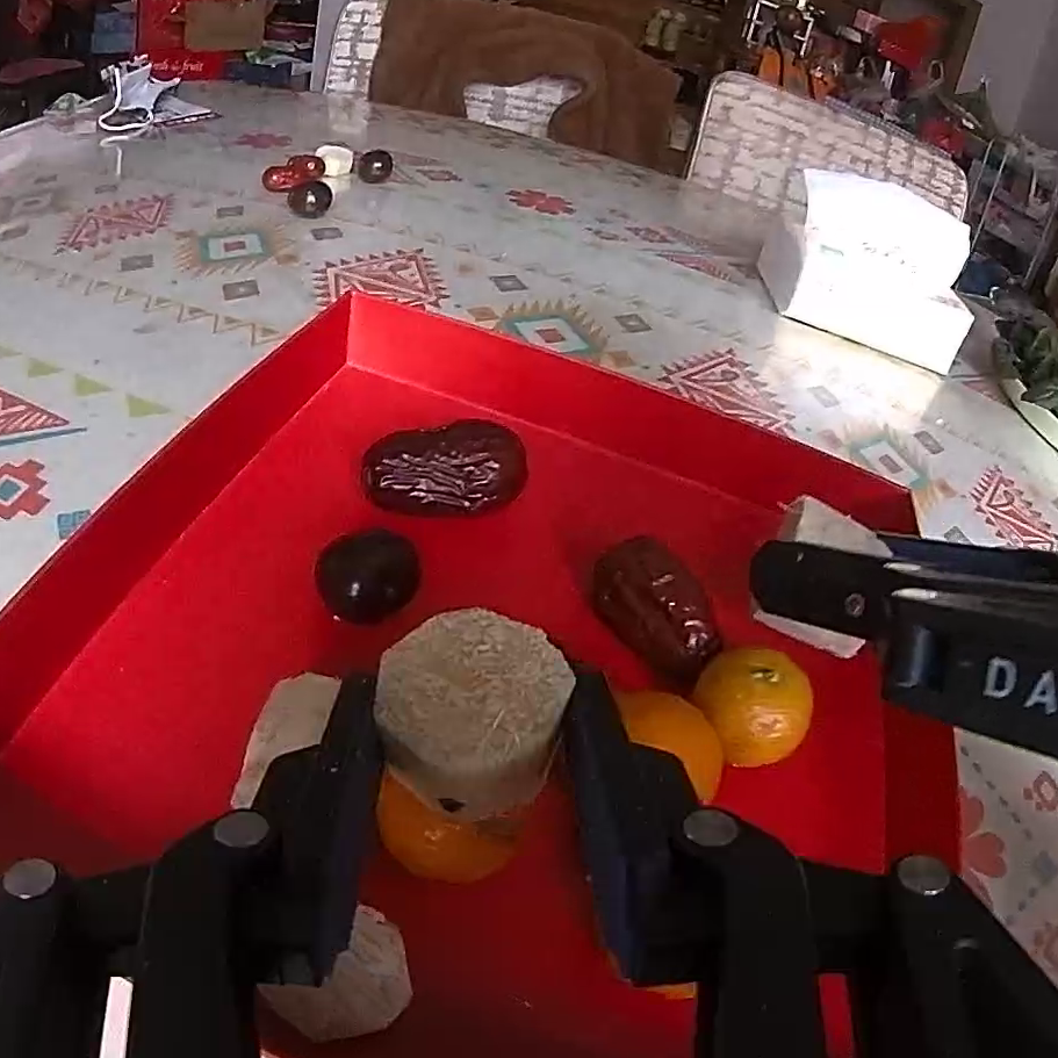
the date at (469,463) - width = 2.8 centimetres
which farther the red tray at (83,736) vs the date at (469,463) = the date
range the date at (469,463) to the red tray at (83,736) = 13.6 centimetres
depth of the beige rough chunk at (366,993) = 10.8 centimetres
